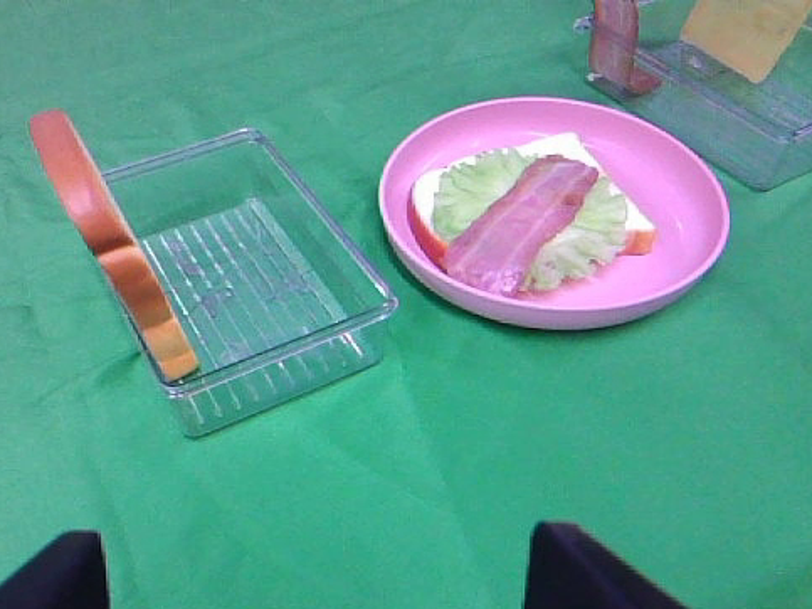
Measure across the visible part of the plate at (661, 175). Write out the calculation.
Physical size ≈ 20.7 cm
Opposite edges: (382, 212), (728, 212)
Apparent size = 728 - 382 = 346 px
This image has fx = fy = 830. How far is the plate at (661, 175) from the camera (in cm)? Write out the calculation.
Depth = focal length × physical size / apparent size = 830 × 20.7 / 346 = 49.7 cm
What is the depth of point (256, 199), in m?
0.567
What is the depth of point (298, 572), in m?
0.391
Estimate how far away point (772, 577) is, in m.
0.381
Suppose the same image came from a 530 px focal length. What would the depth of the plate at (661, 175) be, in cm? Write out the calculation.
Depth = focal length × physical size / apparent size = 530 × 20.7 / 346 = 31.7 cm
